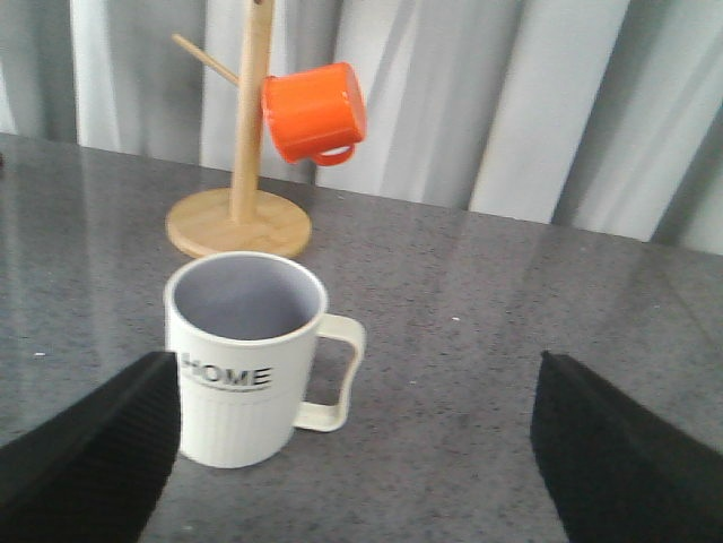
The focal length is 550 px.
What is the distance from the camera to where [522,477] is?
0.34m

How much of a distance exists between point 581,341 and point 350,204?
0.28 m

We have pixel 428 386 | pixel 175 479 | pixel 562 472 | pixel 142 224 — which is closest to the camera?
pixel 562 472

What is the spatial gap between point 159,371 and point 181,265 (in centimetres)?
38.2

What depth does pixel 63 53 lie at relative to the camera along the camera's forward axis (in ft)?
1.99

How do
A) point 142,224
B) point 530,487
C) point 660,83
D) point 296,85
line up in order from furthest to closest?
1. point 660,83
2. point 142,224
3. point 296,85
4. point 530,487

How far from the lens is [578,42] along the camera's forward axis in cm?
53.2

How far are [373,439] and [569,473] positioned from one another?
0.26 metres

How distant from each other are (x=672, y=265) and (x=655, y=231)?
2.40 inches

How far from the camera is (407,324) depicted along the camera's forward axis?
1.488 ft

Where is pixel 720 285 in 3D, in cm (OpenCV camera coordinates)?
(38.6, 2.9, 59.7)

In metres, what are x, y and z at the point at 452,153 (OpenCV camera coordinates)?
(0.107, -0.118, 0.628)

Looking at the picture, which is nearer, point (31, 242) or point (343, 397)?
point (343, 397)

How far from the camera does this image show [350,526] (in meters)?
0.30

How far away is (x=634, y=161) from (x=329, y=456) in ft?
1.55

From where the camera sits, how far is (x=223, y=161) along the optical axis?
0.64 meters

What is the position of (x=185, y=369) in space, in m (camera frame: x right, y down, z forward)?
(-0.086, 0.055, 0.278)

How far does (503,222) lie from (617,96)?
0.560 feet

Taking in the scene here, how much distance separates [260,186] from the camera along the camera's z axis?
61.5 cm

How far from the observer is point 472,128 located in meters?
0.62

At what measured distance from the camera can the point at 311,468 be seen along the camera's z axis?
324 mm

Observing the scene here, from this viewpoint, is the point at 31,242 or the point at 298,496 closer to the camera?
the point at 298,496
